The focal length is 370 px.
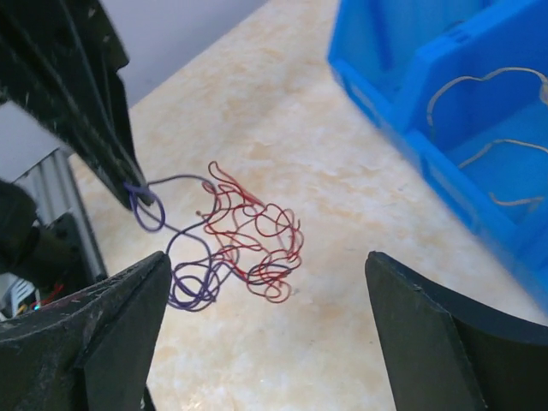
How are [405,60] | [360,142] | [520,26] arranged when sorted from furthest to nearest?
[405,60], [360,142], [520,26]

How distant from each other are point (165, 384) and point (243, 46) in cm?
54.0

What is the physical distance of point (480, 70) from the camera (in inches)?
11.95

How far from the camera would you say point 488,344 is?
66 mm

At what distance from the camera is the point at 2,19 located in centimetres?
13.7

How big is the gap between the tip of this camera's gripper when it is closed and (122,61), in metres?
0.139

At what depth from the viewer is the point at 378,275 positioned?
13.5 centimetres

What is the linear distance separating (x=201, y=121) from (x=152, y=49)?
234mm

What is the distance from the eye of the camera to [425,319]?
0.094m

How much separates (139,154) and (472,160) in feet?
1.525

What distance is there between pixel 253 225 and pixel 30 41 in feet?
0.951

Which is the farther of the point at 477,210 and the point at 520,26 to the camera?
the point at 520,26

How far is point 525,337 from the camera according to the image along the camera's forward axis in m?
0.064

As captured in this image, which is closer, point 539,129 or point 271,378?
point 271,378

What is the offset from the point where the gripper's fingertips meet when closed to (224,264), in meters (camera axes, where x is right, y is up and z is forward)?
(-0.051, -0.041, 0.245)

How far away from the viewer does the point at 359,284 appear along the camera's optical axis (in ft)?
1.066

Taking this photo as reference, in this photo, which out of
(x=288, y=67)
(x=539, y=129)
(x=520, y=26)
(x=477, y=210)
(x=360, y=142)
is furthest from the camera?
(x=288, y=67)

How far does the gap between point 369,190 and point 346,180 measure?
30 millimetres

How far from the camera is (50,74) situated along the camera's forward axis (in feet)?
0.497

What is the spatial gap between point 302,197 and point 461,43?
20.5 cm

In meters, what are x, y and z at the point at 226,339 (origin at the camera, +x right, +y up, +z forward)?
(-0.044, -0.126, 0.346)

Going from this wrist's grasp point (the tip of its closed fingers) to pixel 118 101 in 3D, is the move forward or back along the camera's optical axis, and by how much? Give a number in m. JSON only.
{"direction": "forward", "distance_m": 0.049}

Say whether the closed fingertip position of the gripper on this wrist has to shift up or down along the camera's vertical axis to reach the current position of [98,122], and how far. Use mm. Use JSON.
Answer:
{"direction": "up", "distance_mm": 58}

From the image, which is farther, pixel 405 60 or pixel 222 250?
pixel 405 60

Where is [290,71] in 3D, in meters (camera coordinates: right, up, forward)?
(0.025, 0.198, 0.549)

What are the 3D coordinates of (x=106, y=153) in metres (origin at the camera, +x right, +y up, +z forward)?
(-0.077, 0.024, 0.172)

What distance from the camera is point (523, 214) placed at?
0.971 ft
